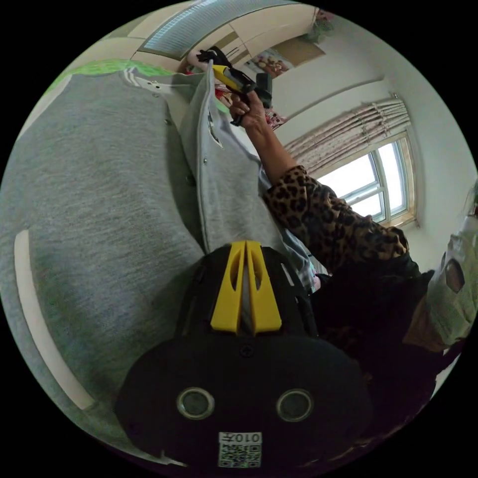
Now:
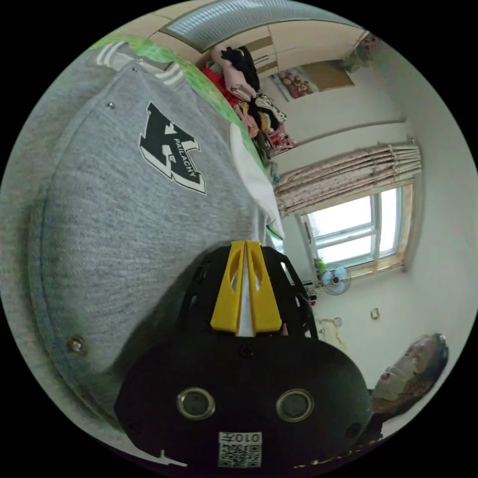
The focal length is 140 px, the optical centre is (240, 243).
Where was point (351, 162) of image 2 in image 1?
[340, 125]
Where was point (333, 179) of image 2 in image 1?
[327, 144]
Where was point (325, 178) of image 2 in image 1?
[320, 144]
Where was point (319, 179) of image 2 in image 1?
[314, 146]
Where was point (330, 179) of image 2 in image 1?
[325, 145]
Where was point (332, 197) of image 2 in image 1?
[330, 162]
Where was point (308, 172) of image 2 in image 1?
[302, 142]
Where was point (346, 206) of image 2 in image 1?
[347, 169]
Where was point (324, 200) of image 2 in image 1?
[323, 165]
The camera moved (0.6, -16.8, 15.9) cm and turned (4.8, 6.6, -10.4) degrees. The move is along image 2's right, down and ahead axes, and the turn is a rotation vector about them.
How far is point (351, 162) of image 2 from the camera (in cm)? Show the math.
Same point in image 1: (340, 125)
Lens distortion: too large to triangulate
Depth by eye: about 128.6 cm
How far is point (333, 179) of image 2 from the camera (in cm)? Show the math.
Same point in image 1: (327, 144)
Lens distortion: too large to triangulate
Depth by eye: about 149.5 cm
